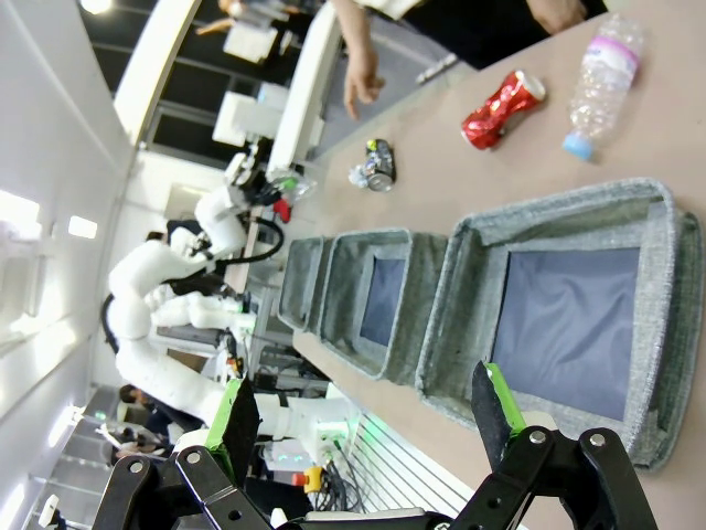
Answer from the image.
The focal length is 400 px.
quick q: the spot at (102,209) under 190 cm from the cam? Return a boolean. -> False
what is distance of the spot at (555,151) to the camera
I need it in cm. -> Somewhere near 41.9 cm.
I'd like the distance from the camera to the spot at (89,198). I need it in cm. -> 386.8 cm from the camera.
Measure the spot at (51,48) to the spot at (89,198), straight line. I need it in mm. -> Looks like 2253 mm.
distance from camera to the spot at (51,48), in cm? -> Maybe 191.7 cm.
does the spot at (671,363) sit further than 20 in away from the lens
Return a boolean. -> False
